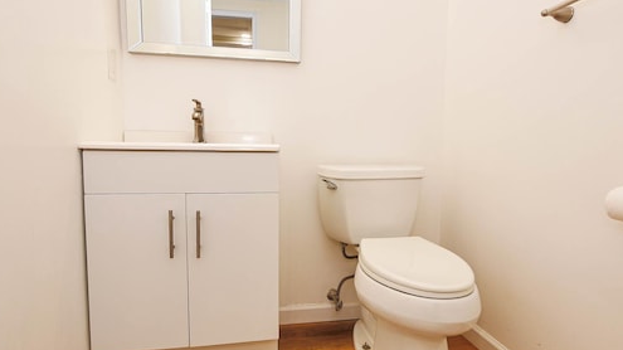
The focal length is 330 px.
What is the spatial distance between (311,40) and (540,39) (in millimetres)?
848

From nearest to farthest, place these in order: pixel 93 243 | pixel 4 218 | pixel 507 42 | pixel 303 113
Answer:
pixel 4 218 < pixel 93 243 < pixel 507 42 < pixel 303 113

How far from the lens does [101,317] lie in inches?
40.2

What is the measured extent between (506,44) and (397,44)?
47 cm

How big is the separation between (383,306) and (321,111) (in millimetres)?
879

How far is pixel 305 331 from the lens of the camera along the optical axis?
1438mm

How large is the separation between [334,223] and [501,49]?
91 centimetres

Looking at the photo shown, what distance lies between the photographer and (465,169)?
143 centimetres

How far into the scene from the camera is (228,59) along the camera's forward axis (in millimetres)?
1410

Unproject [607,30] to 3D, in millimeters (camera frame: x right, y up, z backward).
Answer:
(770, 373, -862)

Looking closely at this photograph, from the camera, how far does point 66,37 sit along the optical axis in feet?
3.06

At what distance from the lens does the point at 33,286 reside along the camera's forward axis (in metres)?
0.77

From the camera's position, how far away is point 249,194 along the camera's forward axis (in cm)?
109

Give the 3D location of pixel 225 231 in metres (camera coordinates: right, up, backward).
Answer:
(-0.28, -0.18, -1.08)

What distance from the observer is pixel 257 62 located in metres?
1.43

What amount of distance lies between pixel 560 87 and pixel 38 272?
149cm

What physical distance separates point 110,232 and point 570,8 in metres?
1.51

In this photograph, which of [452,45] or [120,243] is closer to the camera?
[120,243]

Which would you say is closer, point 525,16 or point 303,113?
point 525,16

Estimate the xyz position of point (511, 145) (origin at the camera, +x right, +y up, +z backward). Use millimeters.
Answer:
(709, 103, -1166)

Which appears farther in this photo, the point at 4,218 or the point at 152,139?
the point at 152,139

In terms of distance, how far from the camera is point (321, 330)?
1.45 m

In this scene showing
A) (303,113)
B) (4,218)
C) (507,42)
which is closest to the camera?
(4,218)
